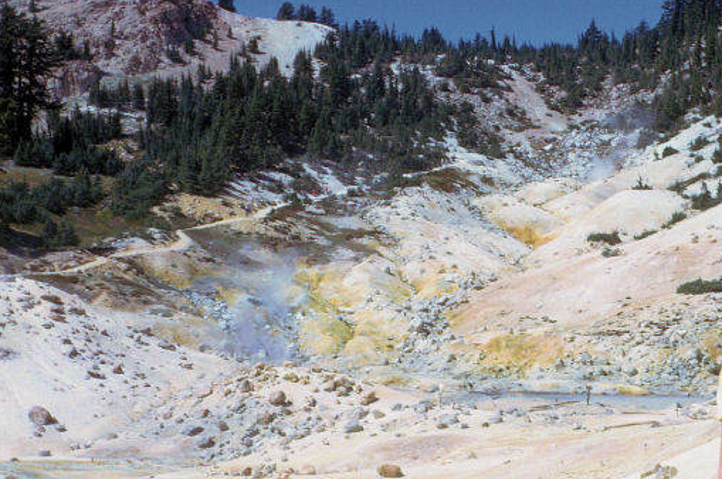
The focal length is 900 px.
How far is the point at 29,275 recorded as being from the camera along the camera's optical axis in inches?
1086

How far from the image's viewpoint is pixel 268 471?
46.1 ft

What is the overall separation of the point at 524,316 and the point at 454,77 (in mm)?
52034

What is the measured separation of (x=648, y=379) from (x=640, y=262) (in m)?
4.90

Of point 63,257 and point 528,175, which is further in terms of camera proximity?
point 528,175

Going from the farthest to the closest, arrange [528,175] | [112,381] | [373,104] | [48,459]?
[373,104] → [528,175] → [112,381] → [48,459]

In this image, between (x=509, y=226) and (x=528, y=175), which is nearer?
(x=509, y=226)

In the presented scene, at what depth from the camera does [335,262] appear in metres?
32.5

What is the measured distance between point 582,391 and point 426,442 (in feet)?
16.4

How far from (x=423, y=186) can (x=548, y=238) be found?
8.83m

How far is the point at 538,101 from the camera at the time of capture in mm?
68864

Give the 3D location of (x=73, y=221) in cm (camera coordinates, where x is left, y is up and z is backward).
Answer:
(1115, 62, -3648)

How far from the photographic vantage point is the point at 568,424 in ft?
46.8

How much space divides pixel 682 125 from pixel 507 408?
21511mm

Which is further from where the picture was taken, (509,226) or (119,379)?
(509,226)

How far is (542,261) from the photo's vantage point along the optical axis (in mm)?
31065

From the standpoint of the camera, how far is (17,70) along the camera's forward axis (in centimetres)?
5449

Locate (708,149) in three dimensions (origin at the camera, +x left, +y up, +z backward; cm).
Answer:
(-1106, 288, -2825)

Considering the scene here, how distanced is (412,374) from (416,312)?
5548 mm

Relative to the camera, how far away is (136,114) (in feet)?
220

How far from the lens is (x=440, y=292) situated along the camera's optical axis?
1164 inches

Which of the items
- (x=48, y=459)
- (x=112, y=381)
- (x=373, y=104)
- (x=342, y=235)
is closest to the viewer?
(x=48, y=459)

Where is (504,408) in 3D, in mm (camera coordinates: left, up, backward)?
(-2643, -3120, -16280)
